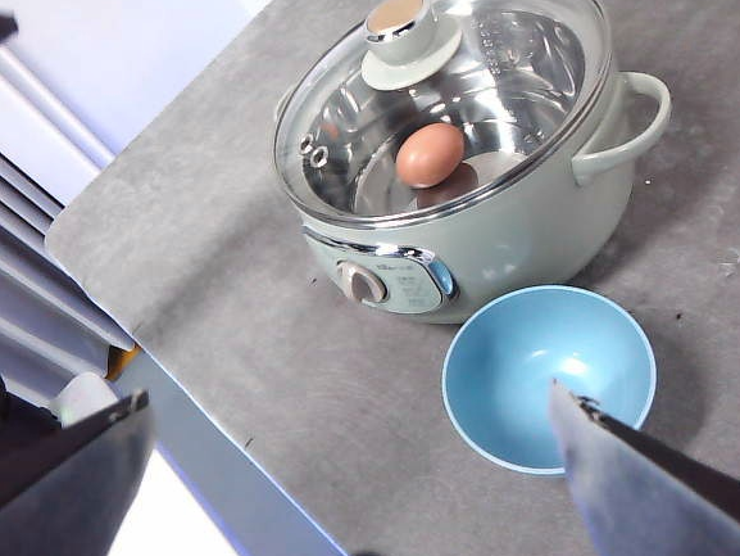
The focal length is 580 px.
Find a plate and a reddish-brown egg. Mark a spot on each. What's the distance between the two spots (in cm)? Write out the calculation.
Plate: at (548, 374), depth ≈ 38.4 cm
Reddish-brown egg: at (431, 154), depth ≈ 44.2 cm
Difference across the image ≈ 17.4 cm
Depth difference = 44.2 − 38.4 = 5.8 cm
Total distance = √(difference across the image² + depth difference²) = √(17.4² + 5.8²) = 18.3 cm
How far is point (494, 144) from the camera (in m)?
0.495
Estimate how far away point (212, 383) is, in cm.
52.4
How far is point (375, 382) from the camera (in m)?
0.451
